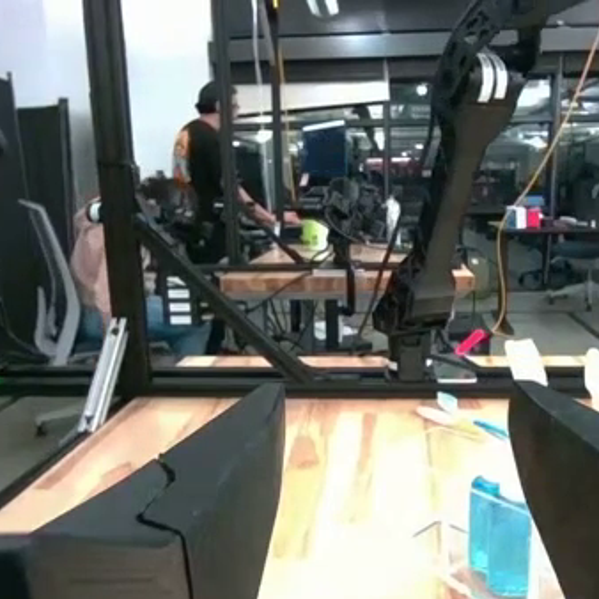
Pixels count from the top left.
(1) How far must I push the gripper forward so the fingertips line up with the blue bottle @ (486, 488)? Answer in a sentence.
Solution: The axial distance from the jaws to the blue bottle @ (486, 488) is 8.9 in.
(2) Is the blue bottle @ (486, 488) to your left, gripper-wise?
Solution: No.
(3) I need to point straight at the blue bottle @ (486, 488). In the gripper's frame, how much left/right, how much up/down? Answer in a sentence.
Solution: To line the gripper up with the blue bottle @ (486, 488) in its own frame, it should move 3.1 in to the right and 7.4 in down.
